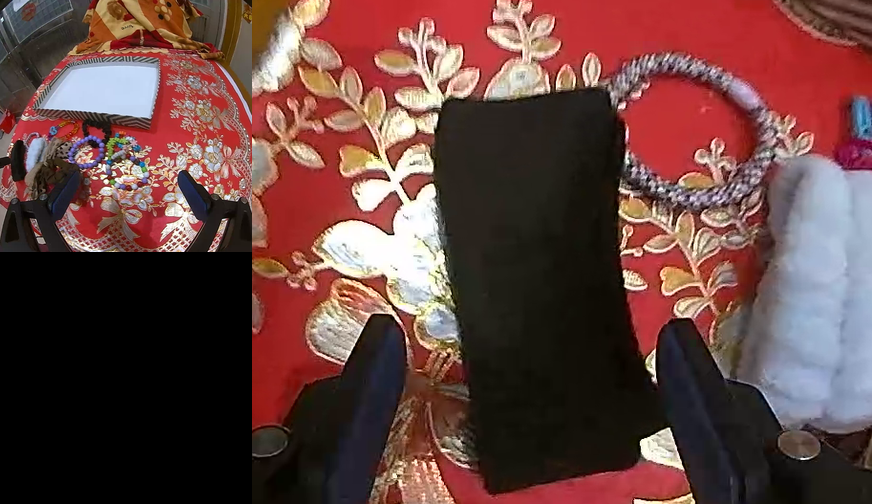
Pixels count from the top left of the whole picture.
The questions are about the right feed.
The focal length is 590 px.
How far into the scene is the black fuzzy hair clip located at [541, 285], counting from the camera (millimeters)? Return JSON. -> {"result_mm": 148}
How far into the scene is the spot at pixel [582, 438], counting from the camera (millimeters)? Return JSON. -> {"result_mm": 152}
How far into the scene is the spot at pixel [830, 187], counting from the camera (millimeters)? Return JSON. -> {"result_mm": 166}
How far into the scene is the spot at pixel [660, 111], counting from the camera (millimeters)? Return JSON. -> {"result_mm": 188}
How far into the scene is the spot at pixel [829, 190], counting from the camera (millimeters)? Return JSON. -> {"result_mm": 166}
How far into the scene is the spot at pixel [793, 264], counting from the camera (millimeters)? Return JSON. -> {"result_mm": 161}
